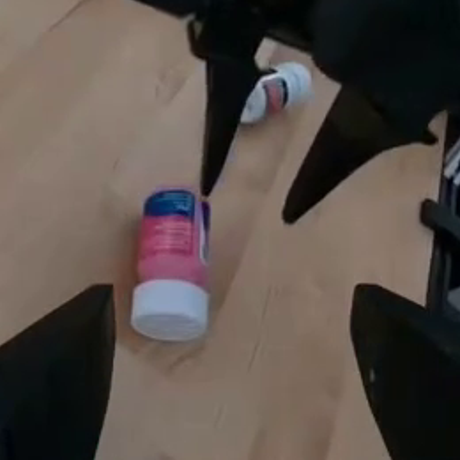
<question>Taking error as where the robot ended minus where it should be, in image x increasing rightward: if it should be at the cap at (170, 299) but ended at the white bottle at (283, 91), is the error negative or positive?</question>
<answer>positive</answer>
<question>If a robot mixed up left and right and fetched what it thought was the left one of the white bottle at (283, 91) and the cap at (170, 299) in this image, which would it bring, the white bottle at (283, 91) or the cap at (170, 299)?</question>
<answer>the white bottle</answer>
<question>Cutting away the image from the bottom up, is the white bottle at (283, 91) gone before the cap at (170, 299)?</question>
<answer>no</answer>
